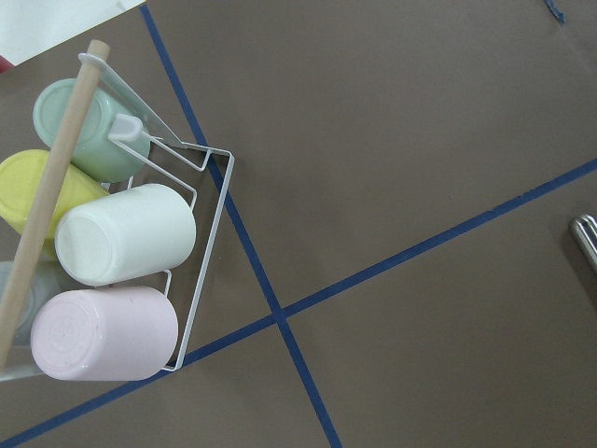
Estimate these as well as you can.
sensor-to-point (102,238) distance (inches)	11.6
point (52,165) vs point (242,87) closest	point (52,165)
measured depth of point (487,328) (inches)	16.1
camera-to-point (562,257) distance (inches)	16.3
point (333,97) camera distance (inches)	18.4
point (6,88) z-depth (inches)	20.0
